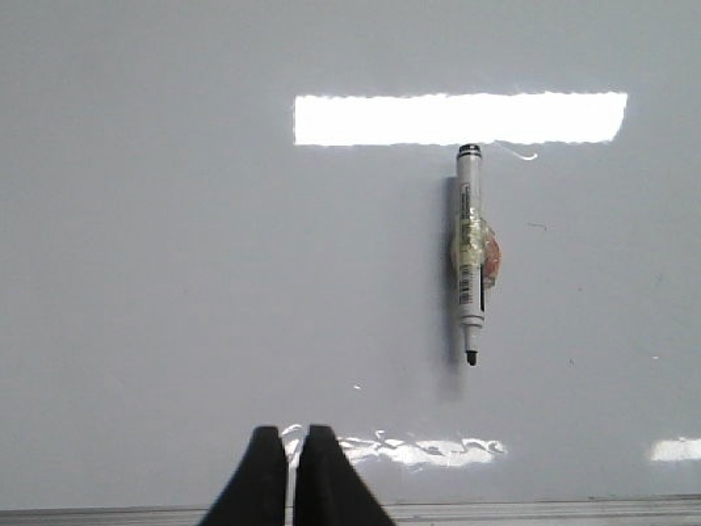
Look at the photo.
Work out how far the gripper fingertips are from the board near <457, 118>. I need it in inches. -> 14.5 inches
